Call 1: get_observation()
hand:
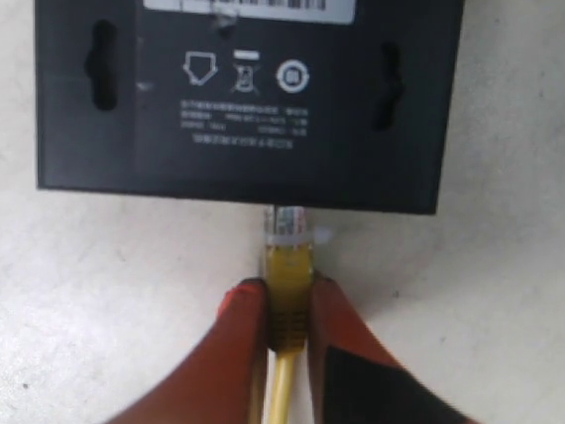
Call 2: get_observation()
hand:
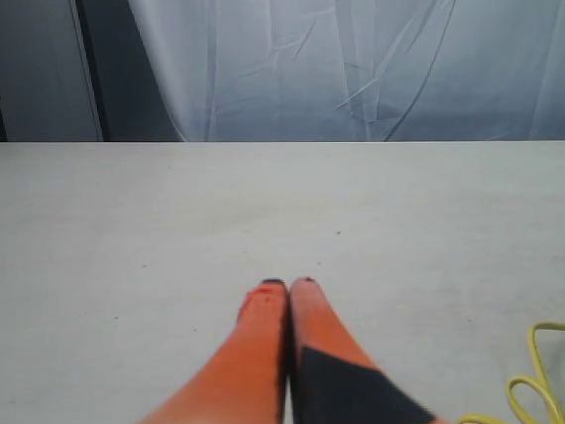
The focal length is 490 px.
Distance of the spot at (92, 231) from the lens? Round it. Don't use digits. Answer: twenty-one inches
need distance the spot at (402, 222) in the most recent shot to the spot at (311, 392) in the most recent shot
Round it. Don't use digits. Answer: nineteen inches
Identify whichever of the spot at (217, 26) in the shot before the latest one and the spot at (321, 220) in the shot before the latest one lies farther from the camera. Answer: the spot at (321, 220) in the shot before the latest one
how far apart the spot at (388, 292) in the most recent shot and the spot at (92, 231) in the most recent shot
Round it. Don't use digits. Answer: twelve inches
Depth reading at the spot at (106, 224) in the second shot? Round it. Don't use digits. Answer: twenty-one inches
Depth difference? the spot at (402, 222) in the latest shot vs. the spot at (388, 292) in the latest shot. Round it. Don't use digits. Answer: four inches
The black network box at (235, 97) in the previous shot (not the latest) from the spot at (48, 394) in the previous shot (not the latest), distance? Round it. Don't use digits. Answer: four inches
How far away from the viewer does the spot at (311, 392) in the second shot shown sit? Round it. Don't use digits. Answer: three inches
